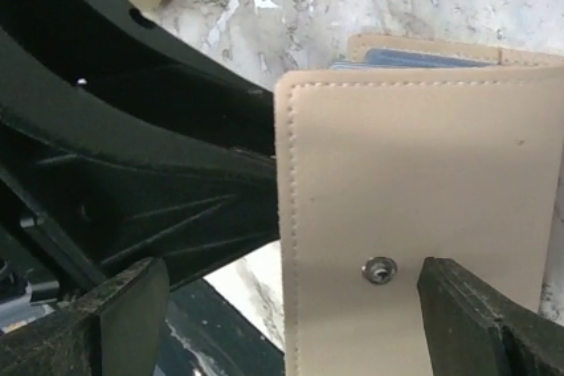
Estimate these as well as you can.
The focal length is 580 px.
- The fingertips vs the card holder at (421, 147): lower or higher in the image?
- Lower
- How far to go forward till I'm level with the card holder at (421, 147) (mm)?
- 21 millimetres
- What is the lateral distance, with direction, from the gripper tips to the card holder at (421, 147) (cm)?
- Right by 3.2 centimetres
